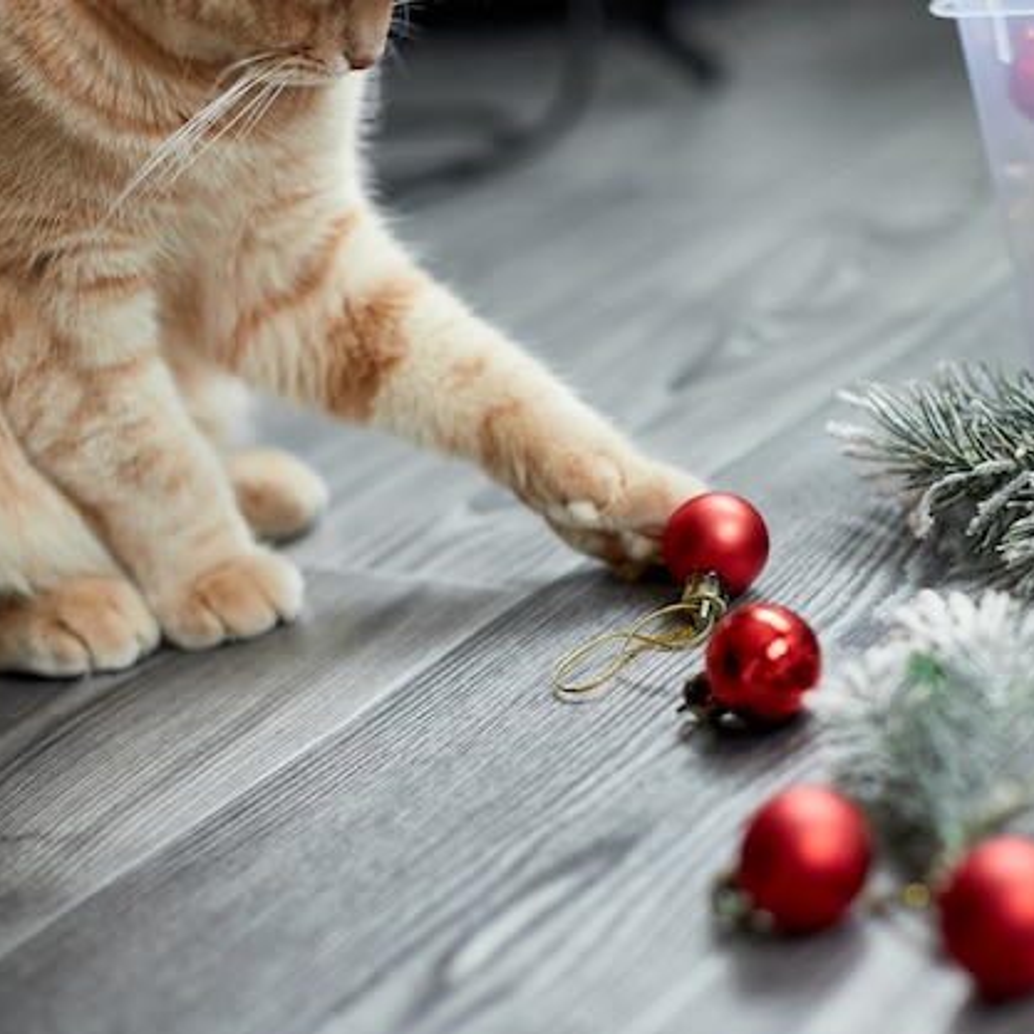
- Let me know the depth of the gold ornament string at column 648, row 636.
A. 65.8 inches B. 127.4 inches C. 34.0 inches D. 246.7 inches
- C
- Of the two, the red christmas bauble at column 1007, row 916 and the green pine needle at column 1027, row 464, which one is farther back?
A. the red christmas bauble B. the green pine needle
- B
- Based on this photo, what's the distance between the green pine needle at column 1027, row 464 and the gold ornament string at column 648, row 636?
A. 9.3 inches B. 5.2 inches C. 30.4 inches D. 16.8 inches
- B
